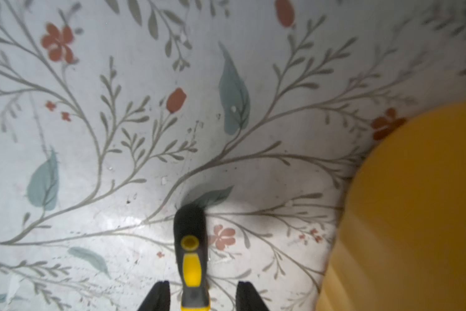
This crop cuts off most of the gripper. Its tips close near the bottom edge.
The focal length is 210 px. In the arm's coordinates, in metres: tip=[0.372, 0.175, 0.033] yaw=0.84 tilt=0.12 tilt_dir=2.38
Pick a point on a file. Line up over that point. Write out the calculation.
File: pixel (190, 268)
Where the gripper would land: (206, 276)
Offset right in the image ≈ -0.008 m
Offset up in the image ≈ 0.006 m
Image right, in the arm's axes = (cos(yaw), sin(yaw)) = (cos(0.84), sin(0.84)) = (0.667, 0.745)
Image up, in the arm's axes = (-sin(yaw), cos(yaw)) = (-0.745, 0.667)
Move = offset right * image right + offset up * image up = -0.008 * (0.667, 0.745) + 0.006 * (-0.745, 0.667) = (-0.010, -0.002) m
Target = tip + move = (0.372, 0.175) + (-0.010, -0.002) = (0.362, 0.173) m
Distance to move = sqrt((-0.010)^2 + (-0.002)^2) = 0.010 m
Lined up before the move (within 0.02 m)? 0.010 < 0.02, so yes
